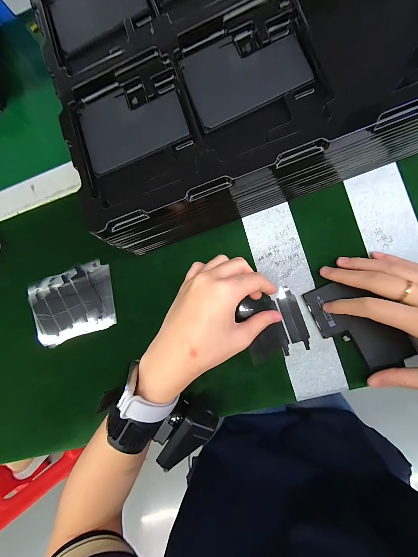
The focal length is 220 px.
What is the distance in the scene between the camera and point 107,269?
0.27 m

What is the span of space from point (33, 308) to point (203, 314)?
24.4cm

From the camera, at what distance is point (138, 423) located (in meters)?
0.18

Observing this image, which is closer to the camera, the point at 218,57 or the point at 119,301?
the point at 218,57

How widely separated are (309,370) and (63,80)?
368 millimetres

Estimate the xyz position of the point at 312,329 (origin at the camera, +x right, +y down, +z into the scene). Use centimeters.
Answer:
(10.6, 5.2, 22.3)

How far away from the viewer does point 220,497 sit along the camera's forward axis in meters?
0.26

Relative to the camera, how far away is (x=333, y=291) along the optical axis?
0.21 meters

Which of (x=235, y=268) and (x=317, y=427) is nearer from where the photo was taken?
(x=235, y=268)

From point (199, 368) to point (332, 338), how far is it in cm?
13.7

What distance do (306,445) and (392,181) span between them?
368 mm

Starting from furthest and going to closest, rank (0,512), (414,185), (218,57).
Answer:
1. (0,512)
2. (414,185)
3. (218,57)

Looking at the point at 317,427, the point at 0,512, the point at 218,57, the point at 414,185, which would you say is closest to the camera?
the point at 218,57

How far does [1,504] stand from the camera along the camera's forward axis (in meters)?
0.66

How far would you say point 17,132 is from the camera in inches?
13.89

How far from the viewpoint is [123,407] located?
0.17 m

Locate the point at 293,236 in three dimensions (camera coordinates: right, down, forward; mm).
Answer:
(89, -45, 232)

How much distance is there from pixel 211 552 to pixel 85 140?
418 mm

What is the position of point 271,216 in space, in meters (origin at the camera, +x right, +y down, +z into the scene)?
(0.068, -0.068, 0.238)

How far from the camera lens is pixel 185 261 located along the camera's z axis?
26.2 cm

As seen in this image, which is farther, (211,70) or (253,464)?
(253,464)

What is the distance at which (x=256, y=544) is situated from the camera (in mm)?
225

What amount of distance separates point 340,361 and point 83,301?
29.5 cm
